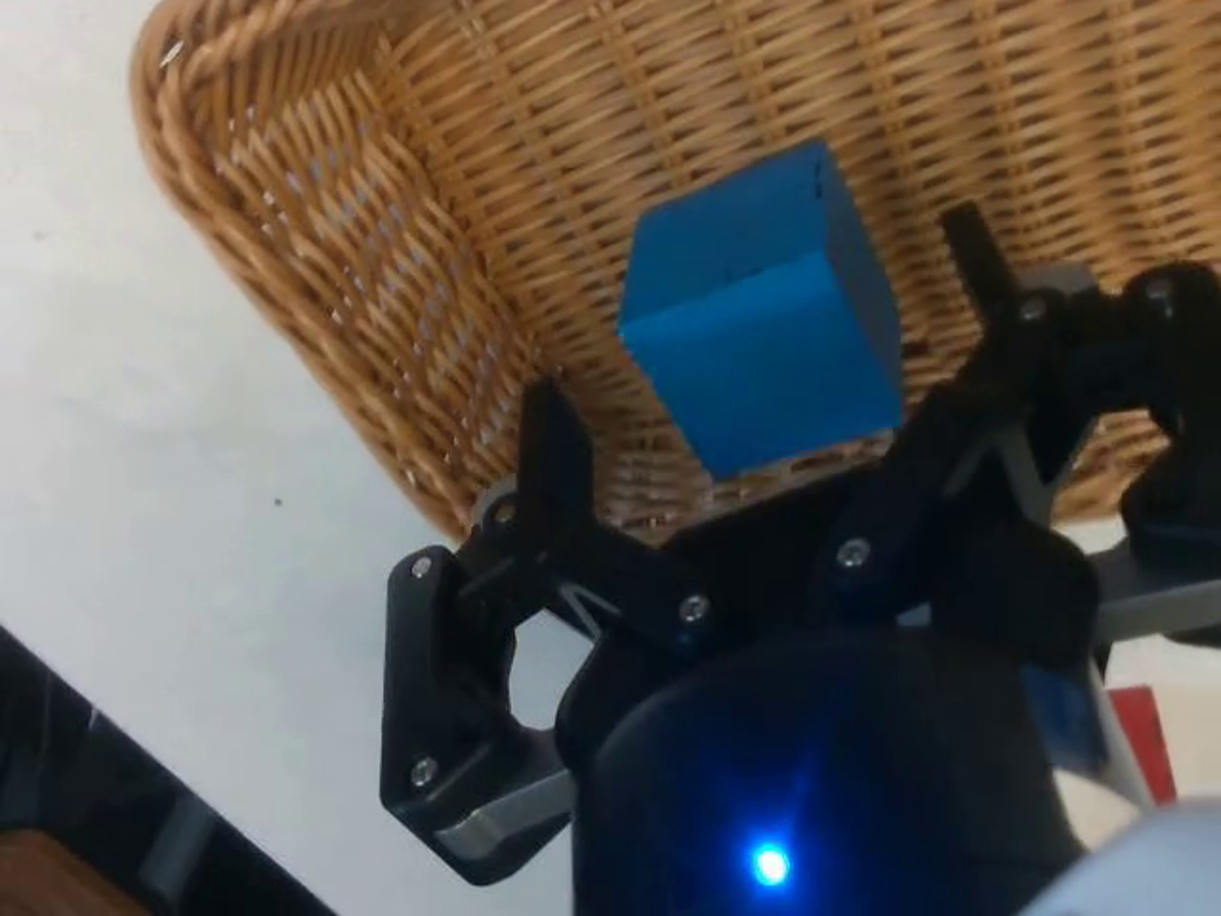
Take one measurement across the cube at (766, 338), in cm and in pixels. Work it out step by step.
Physical span: about 6.9 cm
Opposite edges: (702, 189), (816, 451)
Span in the image = sqrt((816 - 702)^2 + (451 - 189)^2) = 286 px
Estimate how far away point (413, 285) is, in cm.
29.7
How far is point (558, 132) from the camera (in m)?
0.283
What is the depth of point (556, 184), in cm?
29.1
